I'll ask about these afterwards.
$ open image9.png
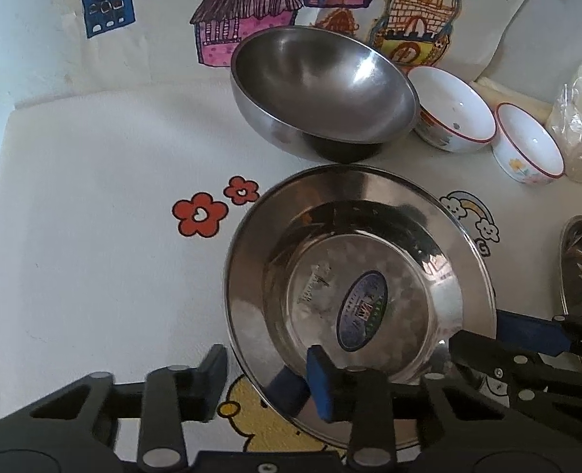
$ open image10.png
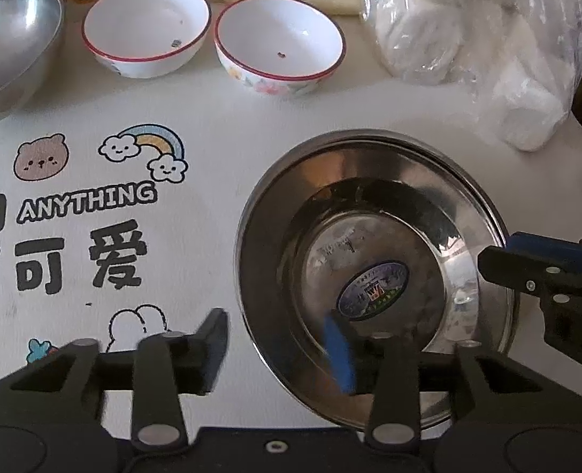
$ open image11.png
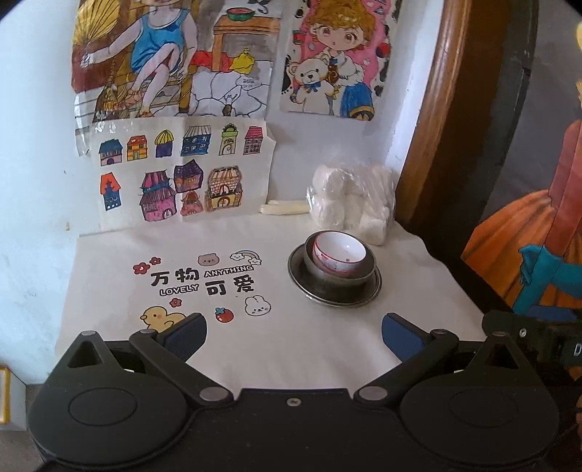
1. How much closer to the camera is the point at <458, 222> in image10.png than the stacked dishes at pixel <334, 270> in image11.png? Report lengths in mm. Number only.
199
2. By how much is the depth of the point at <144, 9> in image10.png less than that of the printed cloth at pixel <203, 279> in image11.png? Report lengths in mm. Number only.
198
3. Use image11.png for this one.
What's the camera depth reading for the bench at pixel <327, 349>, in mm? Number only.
374
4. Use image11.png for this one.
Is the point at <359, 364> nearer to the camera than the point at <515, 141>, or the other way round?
point at <359, 364>
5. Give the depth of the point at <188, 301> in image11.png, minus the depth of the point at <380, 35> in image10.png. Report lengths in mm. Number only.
134
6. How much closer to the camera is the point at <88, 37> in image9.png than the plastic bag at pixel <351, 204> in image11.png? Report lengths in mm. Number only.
388
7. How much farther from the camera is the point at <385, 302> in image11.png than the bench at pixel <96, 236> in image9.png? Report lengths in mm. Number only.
275
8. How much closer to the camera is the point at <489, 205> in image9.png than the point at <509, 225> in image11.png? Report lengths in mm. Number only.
336
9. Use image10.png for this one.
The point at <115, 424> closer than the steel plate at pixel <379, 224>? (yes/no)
Yes
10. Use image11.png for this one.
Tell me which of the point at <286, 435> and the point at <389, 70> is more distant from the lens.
point at <389, 70>
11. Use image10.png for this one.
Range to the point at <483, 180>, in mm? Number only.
279
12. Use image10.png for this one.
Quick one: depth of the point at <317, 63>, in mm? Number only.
268
